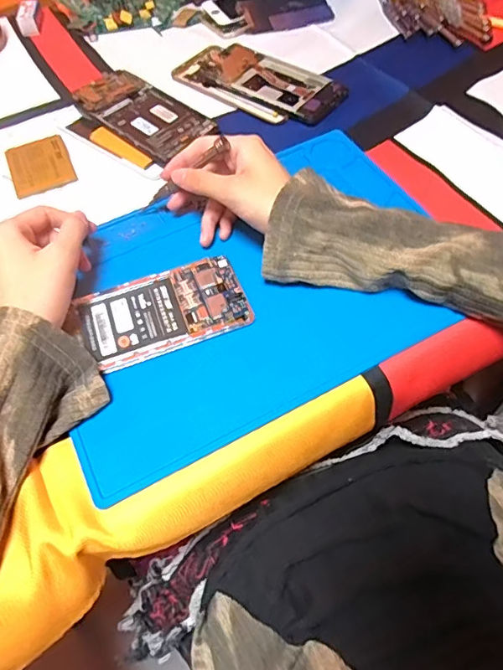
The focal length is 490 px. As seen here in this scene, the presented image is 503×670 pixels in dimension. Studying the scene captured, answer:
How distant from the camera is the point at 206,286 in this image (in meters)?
0.371

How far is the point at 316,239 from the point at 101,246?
183 millimetres

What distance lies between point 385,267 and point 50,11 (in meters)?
0.590

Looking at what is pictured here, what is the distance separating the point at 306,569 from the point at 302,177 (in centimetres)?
27.9

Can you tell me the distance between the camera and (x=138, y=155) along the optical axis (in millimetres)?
463

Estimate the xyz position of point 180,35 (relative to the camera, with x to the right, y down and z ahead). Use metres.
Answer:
(-0.085, -0.360, 0.587)

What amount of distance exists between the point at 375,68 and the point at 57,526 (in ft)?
1.732

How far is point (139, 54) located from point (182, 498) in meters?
0.515

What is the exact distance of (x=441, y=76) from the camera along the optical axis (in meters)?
0.510

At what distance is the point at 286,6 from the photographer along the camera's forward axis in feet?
1.952

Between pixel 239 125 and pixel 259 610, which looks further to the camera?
pixel 239 125

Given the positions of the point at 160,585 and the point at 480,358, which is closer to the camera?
the point at 480,358

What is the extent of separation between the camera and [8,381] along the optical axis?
0.979 feet

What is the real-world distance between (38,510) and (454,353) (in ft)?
0.964

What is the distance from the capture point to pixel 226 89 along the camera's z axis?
0.509 m

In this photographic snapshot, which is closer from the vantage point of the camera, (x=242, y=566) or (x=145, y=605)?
(x=242, y=566)

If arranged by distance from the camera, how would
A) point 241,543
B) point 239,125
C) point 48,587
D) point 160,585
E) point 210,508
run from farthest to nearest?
point 239,125
point 160,585
point 241,543
point 210,508
point 48,587

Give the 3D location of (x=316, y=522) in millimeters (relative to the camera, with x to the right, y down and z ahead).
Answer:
(46, 133, 348)

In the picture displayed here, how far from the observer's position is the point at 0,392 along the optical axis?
0.967ft

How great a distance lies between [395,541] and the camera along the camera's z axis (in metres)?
0.328

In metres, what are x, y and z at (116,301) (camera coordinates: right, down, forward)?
(-0.103, -0.025, 0.374)

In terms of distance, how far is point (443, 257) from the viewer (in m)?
0.324

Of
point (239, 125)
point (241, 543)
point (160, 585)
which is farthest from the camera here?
point (239, 125)
